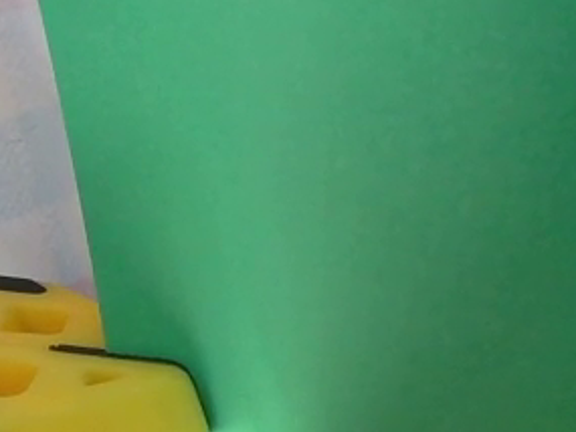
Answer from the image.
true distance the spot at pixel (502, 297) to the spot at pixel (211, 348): 5 centimeters
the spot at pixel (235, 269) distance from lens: 10 centimeters
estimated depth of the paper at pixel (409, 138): 7 centimeters
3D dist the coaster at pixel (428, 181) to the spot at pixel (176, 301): not found
